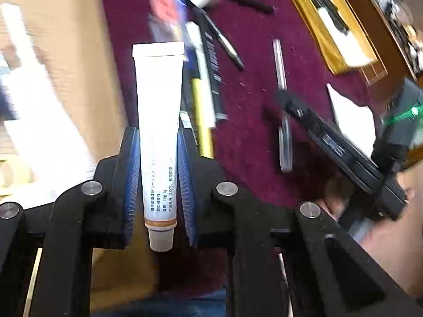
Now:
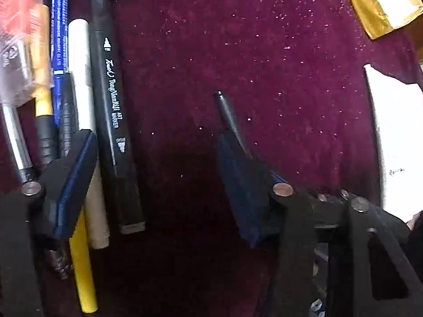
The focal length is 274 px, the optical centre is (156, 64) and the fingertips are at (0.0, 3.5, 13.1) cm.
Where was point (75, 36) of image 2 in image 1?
[193, 30]
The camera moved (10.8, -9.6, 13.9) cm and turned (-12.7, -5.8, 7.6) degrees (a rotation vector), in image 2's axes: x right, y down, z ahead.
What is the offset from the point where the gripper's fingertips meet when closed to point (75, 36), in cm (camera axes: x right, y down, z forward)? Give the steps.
Same point in image 1: (193, 30)
Lens distortion: small
With the camera's turn undone = (193, 30) rotated by (12.7, 5.8, -7.6) degrees = (215, -43)
Disparity in x = 215 - 75 = 140 px
Pixels from centre = 215 - 156 = 59 px
Depth = (focal length * move right - pixels from centre * move ahead) / disparity = (274 * 10.8 - 59 * 13.9) / 140 = (2959.2 - 820.1) / 140 = 2139.1 / 140 = 15.3 cm
Right of the camera: about -4.7 cm
Down from the camera: about -1.6 cm
Offset = (right, down, depth) - fingertips = (-4.7, -1.6, 15.3) - (0.0, 3.5, 13.1) = (-4.7, -5.1, 2.2) cm
Would closing now pinch that exact spot? no
